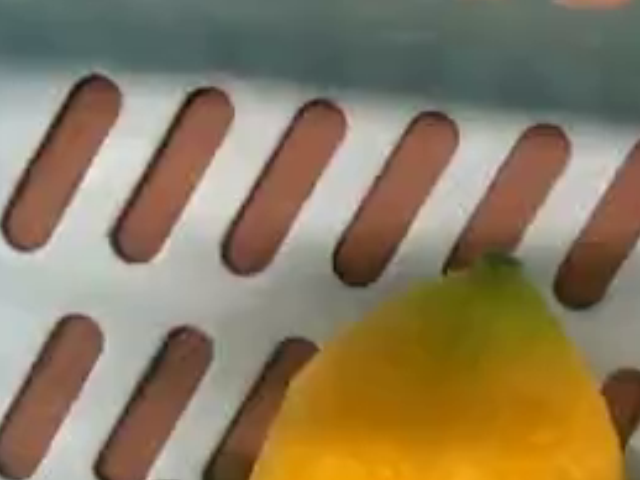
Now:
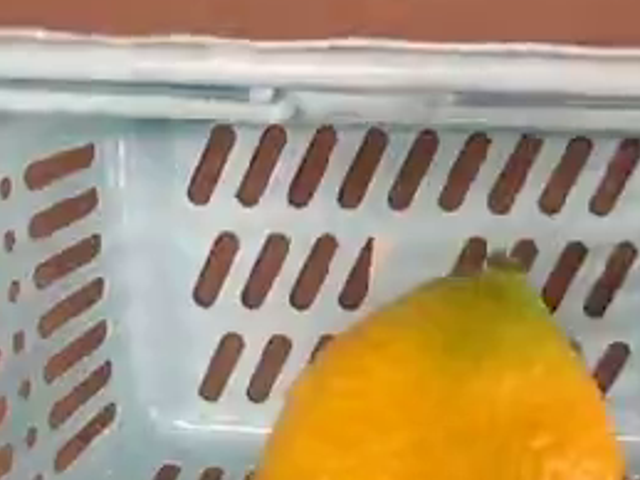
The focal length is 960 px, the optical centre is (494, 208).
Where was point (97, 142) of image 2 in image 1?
out of view
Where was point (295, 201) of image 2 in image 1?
[237, 258]
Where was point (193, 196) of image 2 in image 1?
[13, 228]
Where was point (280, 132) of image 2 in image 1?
[222, 101]
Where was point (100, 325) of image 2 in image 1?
out of view
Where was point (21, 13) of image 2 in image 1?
out of view
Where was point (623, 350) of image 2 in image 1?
out of view
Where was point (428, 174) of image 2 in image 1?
[538, 221]
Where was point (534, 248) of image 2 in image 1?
out of view
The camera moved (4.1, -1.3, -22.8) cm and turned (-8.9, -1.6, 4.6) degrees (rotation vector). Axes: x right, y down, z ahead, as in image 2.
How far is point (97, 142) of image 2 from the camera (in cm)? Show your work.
In image 1: out of view, so can't triangulate
Estimated depth ≈ 39.3 cm
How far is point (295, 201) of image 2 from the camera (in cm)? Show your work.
In image 1: (237, 258)
Lens distortion: small
Without the rotation = (237, 258) rotated by (8.9, 1.6, -4.6) degrees = (264, 128)
Shift in y = 128 - 201 = -73 px
Pixels from centre = 128 - 208 = -80 px
Depth = (focal length × move down - pixels from centre × move ahead) / shift = (960 × (-1.3) - (-80) × (-22.8)) / (-73) = (-1248 - 1824) / (-73) = -3072 / (-73) = 42.1 cm
